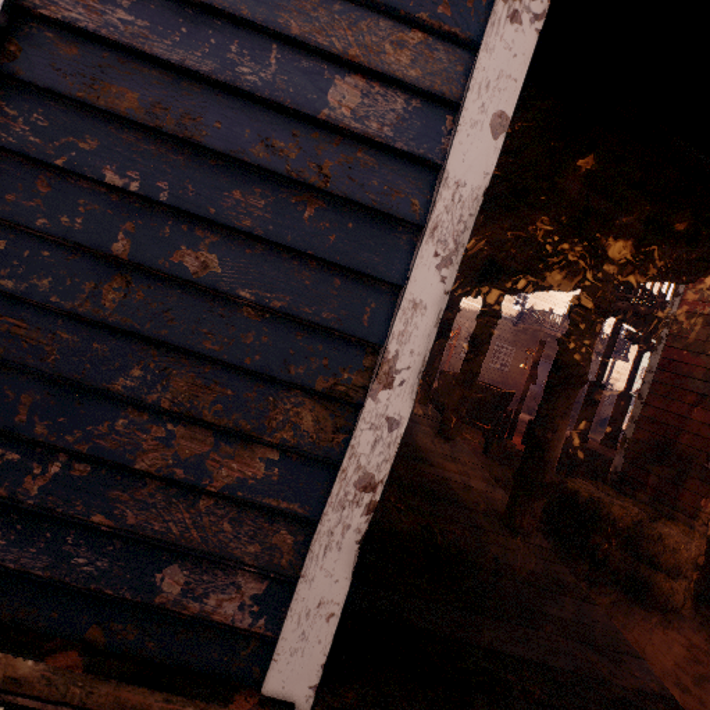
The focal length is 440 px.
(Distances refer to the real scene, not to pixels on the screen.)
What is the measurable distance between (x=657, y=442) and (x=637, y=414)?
55 cm

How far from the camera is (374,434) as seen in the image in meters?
1.52

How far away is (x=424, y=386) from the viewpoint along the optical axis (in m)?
8.95

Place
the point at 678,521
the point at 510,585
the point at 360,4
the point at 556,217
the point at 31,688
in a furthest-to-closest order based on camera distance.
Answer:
the point at 678,521, the point at 556,217, the point at 510,585, the point at 31,688, the point at 360,4

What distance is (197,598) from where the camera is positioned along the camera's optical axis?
1601 mm

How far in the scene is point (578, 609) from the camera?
289 cm

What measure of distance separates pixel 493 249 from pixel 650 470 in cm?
465

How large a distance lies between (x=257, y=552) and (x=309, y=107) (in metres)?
1.49

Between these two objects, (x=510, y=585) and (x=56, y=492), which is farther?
(x=510, y=585)

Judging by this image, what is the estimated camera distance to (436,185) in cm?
145

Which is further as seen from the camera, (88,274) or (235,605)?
(235,605)

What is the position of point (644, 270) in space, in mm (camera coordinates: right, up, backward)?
(2398, 708, -3451)

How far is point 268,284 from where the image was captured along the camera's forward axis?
4.89ft

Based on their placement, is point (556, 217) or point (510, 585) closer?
point (510, 585)

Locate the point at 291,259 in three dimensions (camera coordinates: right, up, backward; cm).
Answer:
(-21, 33, -149)

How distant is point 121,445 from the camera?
1544 millimetres

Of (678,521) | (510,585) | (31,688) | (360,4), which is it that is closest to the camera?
(360,4)

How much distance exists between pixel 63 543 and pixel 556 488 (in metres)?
10.2

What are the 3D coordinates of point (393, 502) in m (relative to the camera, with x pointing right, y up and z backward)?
(0.34, -1.18, -3.69)

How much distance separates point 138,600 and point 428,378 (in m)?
7.68

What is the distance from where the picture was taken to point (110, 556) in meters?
1.59

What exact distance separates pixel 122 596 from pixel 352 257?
53.2 inches

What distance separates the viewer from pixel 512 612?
8.61 ft
